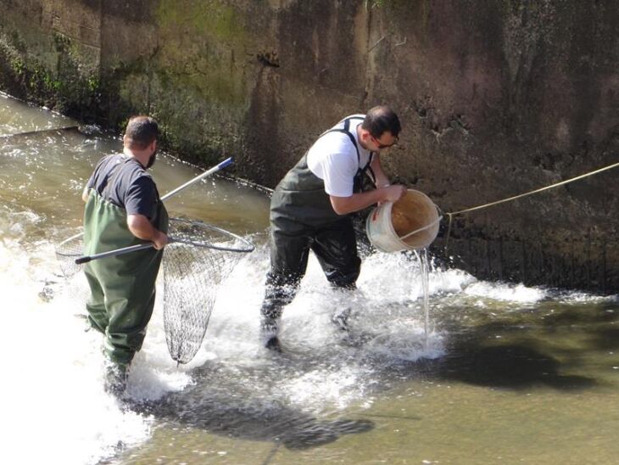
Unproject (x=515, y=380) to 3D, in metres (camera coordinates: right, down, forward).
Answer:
(1.21, 0.87, 12.41)

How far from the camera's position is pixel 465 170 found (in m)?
15.6

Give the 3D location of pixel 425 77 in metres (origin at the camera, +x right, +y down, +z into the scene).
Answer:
(0.86, -1.15, 15.76)

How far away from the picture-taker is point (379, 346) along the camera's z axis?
13.4 meters

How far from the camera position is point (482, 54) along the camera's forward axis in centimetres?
1504

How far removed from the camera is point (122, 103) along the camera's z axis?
20.9 metres

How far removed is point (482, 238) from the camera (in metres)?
15.7

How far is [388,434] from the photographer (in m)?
11.2

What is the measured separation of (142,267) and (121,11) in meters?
9.43

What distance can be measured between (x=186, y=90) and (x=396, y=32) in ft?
13.3

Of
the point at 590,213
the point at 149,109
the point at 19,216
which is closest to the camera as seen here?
the point at 590,213

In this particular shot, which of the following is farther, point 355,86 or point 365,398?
point 355,86

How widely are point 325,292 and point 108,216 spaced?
3.25m

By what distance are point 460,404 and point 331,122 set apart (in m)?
5.70

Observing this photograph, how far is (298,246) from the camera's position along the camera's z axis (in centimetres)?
1312

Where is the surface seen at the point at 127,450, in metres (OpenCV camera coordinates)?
(-0.94, 1.12, 10.86)

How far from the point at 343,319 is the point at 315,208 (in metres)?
1.23

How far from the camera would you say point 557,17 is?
14.3 meters

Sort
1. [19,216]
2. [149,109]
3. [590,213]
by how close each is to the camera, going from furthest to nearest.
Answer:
[149,109] > [19,216] > [590,213]

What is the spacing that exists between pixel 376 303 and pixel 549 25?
2.24 meters

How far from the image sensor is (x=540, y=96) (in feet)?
48.0

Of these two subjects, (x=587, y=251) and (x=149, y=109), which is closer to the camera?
(x=587, y=251)
